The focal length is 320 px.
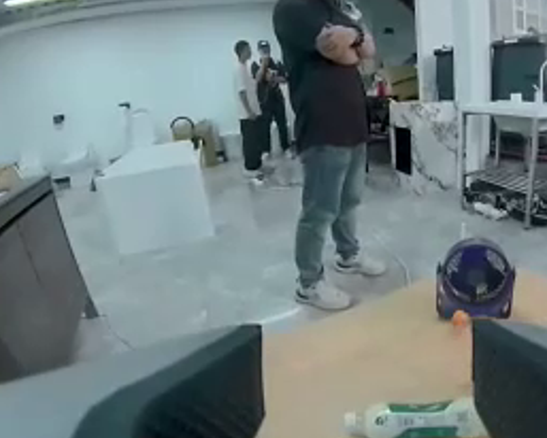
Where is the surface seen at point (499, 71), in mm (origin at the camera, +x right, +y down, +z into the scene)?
(1811, -1205, 2018)

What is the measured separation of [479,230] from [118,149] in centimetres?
529.4

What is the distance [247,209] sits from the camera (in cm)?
292.3

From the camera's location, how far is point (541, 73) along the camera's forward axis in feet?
5.007

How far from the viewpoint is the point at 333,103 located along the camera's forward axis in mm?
1153

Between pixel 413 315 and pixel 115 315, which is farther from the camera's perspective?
pixel 115 315

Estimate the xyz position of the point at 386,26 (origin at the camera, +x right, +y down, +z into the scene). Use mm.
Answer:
(1969, -3610, 5069)

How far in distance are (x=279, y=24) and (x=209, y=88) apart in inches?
174.18

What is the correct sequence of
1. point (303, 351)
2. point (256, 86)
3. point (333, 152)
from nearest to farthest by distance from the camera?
point (303, 351) → point (333, 152) → point (256, 86)

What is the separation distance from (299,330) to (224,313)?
3.084ft

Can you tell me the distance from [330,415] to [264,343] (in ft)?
0.781

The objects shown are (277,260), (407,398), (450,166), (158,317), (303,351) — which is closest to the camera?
(407,398)

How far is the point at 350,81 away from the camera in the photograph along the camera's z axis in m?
1.161

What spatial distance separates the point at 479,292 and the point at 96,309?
179.1cm

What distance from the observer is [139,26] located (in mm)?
4594

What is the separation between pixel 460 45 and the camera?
2.063 metres

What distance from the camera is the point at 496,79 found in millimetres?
2058

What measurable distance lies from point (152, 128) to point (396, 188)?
4.035 meters

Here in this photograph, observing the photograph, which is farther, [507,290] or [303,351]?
[303,351]

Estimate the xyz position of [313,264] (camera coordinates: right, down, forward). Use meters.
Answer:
(0.177, 0.209, 1.463)

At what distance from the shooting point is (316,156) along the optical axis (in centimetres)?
124.6

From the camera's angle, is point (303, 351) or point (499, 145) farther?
point (499, 145)

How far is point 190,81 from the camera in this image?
16.532 ft
